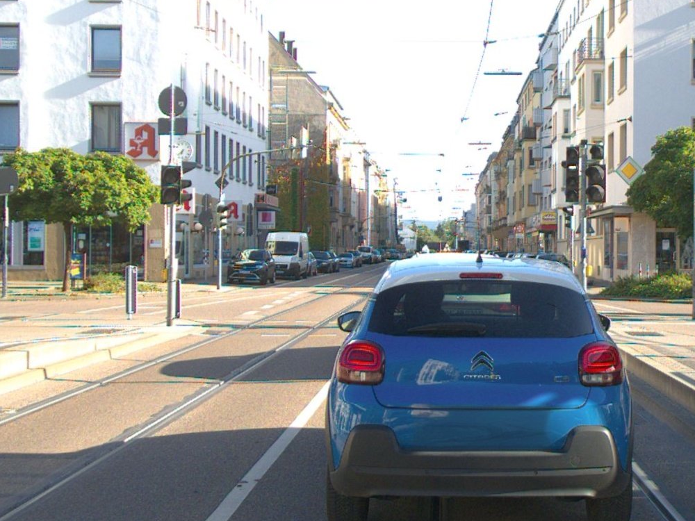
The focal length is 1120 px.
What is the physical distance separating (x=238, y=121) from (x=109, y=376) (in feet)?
171

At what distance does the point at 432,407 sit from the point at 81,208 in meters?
35.0

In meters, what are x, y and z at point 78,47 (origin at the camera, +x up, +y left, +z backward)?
(8.65, 11.35, -49.24)

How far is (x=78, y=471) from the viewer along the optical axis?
8150 mm

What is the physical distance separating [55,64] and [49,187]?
39.4ft

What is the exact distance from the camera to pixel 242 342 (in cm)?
1924

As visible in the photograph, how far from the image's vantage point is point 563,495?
571 cm

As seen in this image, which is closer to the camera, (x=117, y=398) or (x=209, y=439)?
(x=209, y=439)

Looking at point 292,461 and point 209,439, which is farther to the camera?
point 209,439

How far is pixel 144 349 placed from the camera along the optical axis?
1780cm

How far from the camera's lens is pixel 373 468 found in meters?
5.82

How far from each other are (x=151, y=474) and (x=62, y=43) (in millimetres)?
43966

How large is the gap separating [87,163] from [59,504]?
111ft

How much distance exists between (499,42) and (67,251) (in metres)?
31.0

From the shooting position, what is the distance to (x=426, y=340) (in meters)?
5.90

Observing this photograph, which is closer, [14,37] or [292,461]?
[292,461]

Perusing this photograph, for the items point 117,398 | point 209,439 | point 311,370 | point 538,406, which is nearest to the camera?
point 538,406

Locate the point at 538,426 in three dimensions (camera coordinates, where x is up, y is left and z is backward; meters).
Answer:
(-0.82, -0.98, -5.70)

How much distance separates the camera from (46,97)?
162 feet

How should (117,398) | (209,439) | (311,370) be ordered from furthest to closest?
(311,370) → (117,398) → (209,439)

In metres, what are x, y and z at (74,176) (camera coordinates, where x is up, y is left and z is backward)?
(2.71, 9.13, -39.14)

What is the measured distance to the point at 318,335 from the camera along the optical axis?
2084cm

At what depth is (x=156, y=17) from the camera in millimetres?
48933
